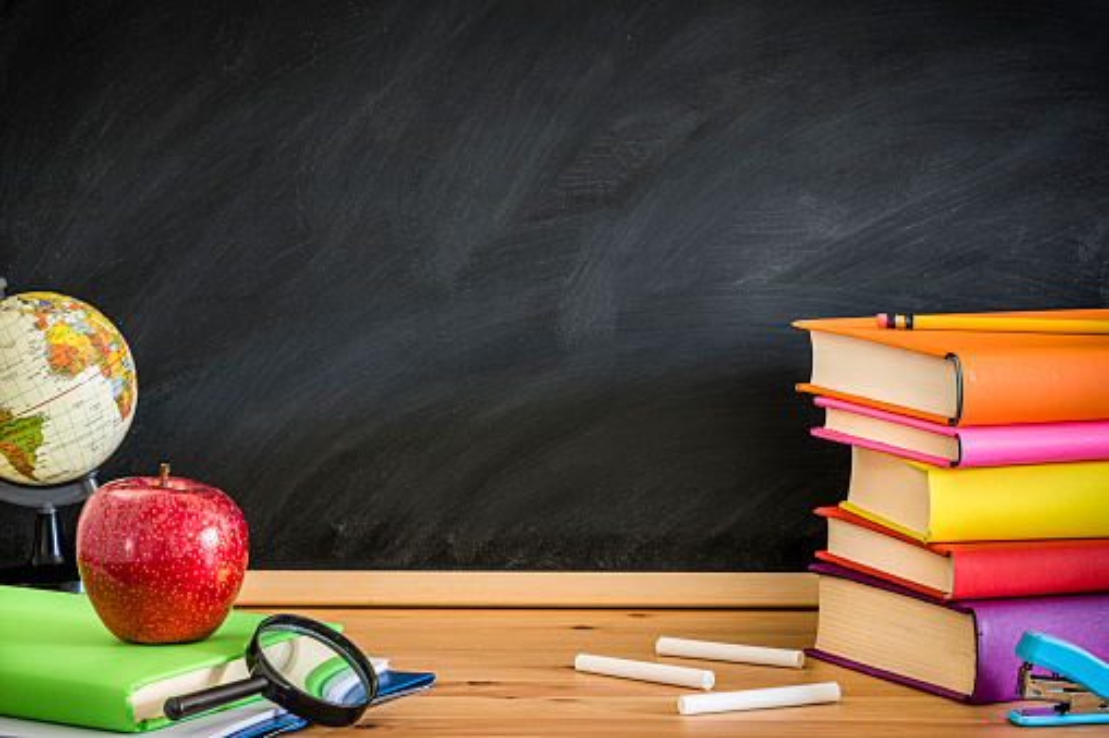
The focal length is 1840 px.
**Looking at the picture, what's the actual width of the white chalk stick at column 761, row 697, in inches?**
0.3 in

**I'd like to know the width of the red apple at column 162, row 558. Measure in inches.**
3.3 in

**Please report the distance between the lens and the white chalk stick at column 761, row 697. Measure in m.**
0.910 m

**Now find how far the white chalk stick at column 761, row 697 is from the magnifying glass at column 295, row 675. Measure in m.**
0.230 m

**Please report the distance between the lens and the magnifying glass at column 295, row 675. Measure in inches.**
33.8 in

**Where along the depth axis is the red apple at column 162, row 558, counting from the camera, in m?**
0.880 m

